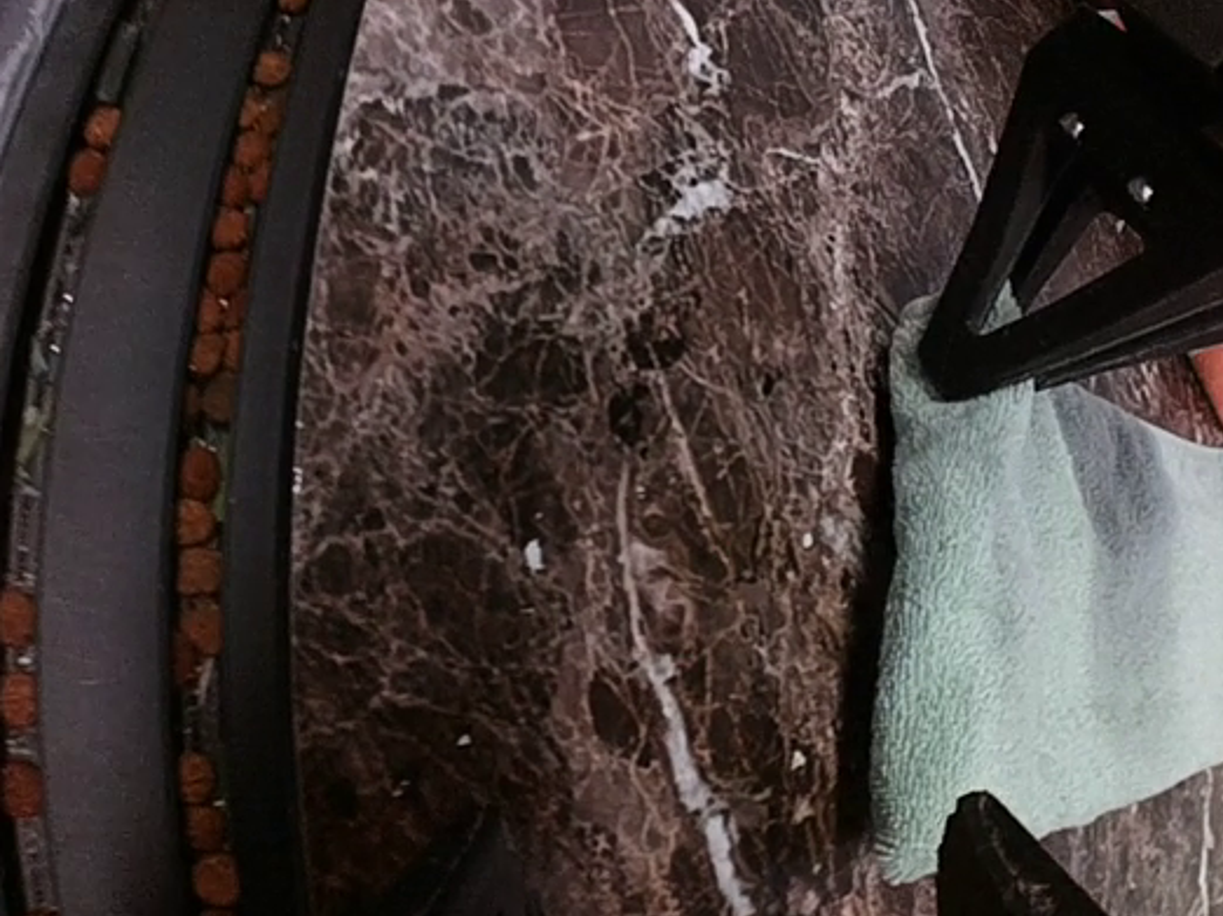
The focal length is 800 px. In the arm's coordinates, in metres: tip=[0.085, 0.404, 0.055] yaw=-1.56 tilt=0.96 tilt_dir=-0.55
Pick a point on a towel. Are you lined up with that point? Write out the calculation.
Towel: pixel (1069, 652)
Where the gripper would land if lowered vertically: (575, 797)
Offset right in the image: about 0.139 m
Offset up in the image: about 0.025 m
Image right, in the arm's axes = (cos(yaw), sin(yaw)) = (cos(-1.56), sin(-1.56)) = (0.011, -1.000)
Image up, in the arm's axes = (-sin(yaw), cos(yaw)) = (1.000, 0.011)
Move = offset right * image right + offset up * image up = 0.139 * (0.011, -1.000) + 0.025 * (1.000, 0.011) = (0.027, -0.139) m
New position = tip + move = (0.085, 0.404) + (0.027, -0.139) = (0.112, 0.265) m
Length of the move = sqrt(0.027^2 + (-0.139)^2) = 0.142 m
Lined up (within 0.02 m)? 0.142 >= 0.02, so no
